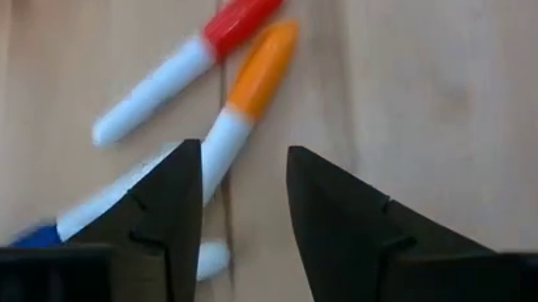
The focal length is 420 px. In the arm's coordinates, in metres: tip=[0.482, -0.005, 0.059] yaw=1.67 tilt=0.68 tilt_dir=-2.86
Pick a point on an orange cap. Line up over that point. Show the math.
Orange cap: pixel (270, 56)
Going straight down, the gripper lands at: (254, 177)
Gap right in the picture ≈ 0.007 m
Gap up in the picture ≈ 0.040 m
Picture right, in the arm's axes = (cos(yaw), sin(yaw)) = (cos(1.67), sin(1.67)) = (-0.099, 0.995)
Picture up, in the arm's axes = (-sin(yaw), cos(yaw)) = (-0.995, -0.099)
Move = gap right * picture right + gap up * picture up = 0.007 * (-0.099, 0.995) + 0.040 * (-0.995, -0.099) = (-0.040, 0.003) m
New position = tip + move = (0.482, -0.005) + (-0.040, 0.003) = (0.442, -0.002) m
Length of the move = sqrt((-0.040)^2 + 0.003^2) = 0.040 m
Lined up to begin with (within 0.02 m)? 0.040 >= 0.02, so no
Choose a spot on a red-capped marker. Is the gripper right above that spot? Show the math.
Red-capped marker: pixel (238, 20)
Going straight down, the gripper lands at: (254, 177)
Gap right in the picture ≈ -0.003 m
Gap up in the picture ≈ 0.052 m
Picture right, in the arm's axes = (cos(yaw), sin(yaw)) = (cos(1.67), sin(1.67)) = (-0.099, 0.995)
Picture up, in the arm's axes = (-sin(yaw), cos(yaw)) = (-0.995, -0.099)
Move = gap right * picture right + gap up * picture up = -0.003 * (-0.099, 0.995) + 0.052 * (-0.995, -0.099) = (-0.051, -0.008) m
New position = tip + move = (0.482, -0.005) + (-0.051, -0.008) = (0.431, -0.013) m
Length of the move = sqrt((-0.051)^2 + (-0.008)^2) = 0.052 m
Lined up (within 0.02 m)? 0.052 >= 0.02, so no
